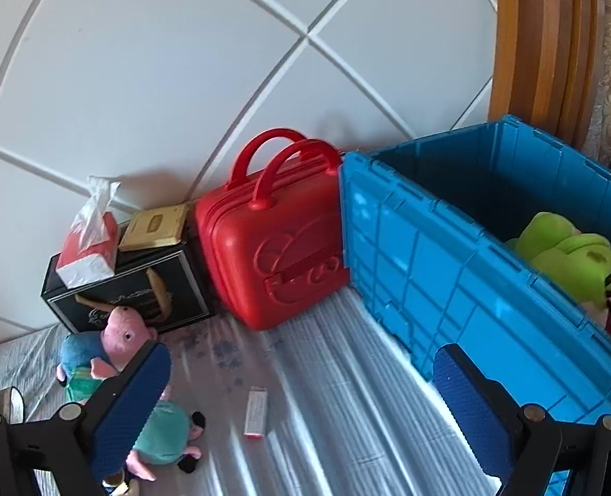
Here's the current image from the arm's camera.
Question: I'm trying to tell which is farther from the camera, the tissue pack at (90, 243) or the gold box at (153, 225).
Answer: The gold box is more distant.

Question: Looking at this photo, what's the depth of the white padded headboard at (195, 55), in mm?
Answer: It's roughly 414 mm from the lens.

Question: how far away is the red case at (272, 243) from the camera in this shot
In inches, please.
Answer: Approximately 16.9 in.

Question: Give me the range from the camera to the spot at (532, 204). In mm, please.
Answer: The depth is 508 mm.

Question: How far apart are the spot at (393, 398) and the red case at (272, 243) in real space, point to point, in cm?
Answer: About 29.5 cm apart.

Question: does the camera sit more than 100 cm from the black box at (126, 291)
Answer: no

